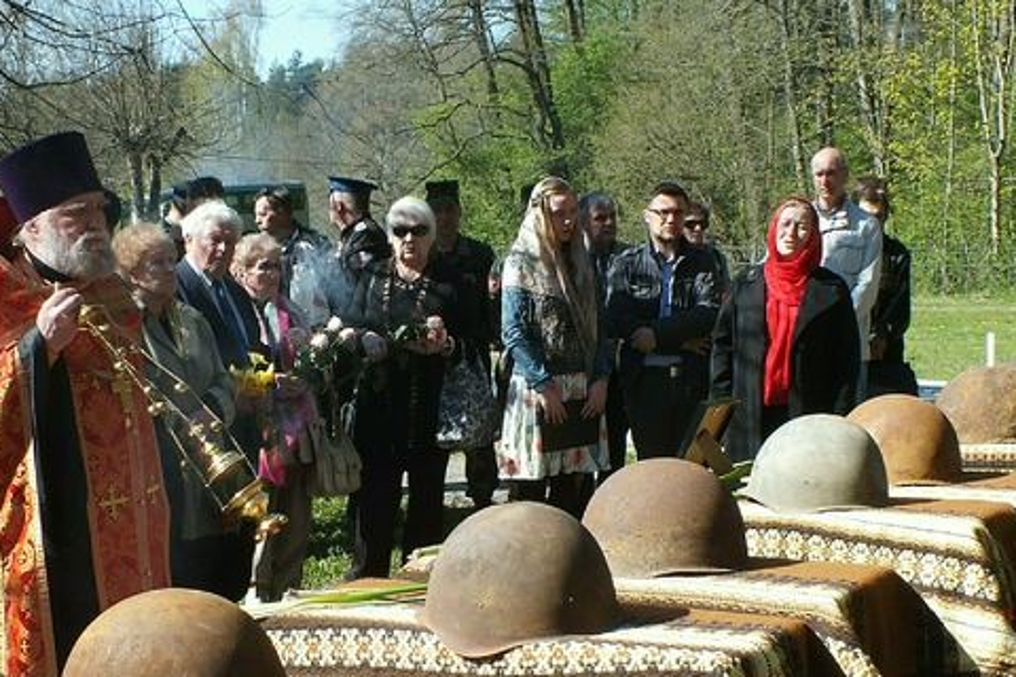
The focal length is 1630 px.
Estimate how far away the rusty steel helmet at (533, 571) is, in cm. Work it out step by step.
Edge pixels: (421, 610), (622, 610)
Actual span ≈ 37.1 cm
Span in the image = 622 − 421 = 201 px
Distance from the camera = focal length × actual span / span in the image = 1630 × 37.1 / 201 = 300.9 cm
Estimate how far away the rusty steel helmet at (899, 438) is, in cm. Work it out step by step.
Edge pixels: (849, 420), (949, 420)
Actual span ≈ 30.2 cm
Span in the image = 949 − 849 = 100 px
Distance from the camera = focal length × actual span / span in the image = 1630 × 30.2 / 100 = 492.3 cm
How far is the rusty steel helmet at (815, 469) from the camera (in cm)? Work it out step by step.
Edge pixels: (741, 491), (888, 478)
Actual span ≈ 39.5 cm
Span in the image = √((888 − 741)² + (491 − 478)²) = 148 px
Distance from the camera = focal length × actual span / span in the image = 1630 × 39.5 / 148 = 435.0 cm
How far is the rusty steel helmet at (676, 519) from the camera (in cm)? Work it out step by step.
Edge pixels: (582, 519), (742, 519)
Actual span ≈ 35.9 cm
Span in the image = 742 − 582 = 160 px
Distance from the camera = focal length × actual span / span in the image = 1630 × 35.9 / 160 = 365.7 cm
